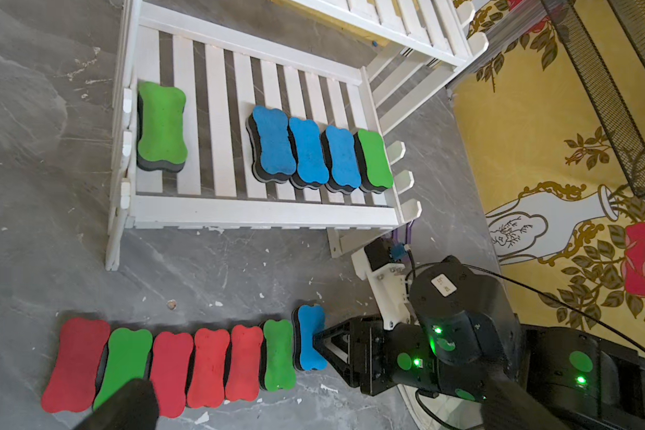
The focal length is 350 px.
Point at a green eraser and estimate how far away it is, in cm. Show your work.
Position in the image: (160, 100)
Edges: (162, 169), (163, 86)
Size in pixels = sqrt((163 - 162)^2 + (169 - 86)^2) = 83 px
Actual size: about 7.0 cm
Depth = focal length * actual size / size in pixels = 350 * 7.0 / 83 = 29.5 cm
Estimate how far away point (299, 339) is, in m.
0.437
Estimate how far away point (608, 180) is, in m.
0.644
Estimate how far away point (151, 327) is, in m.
0.365
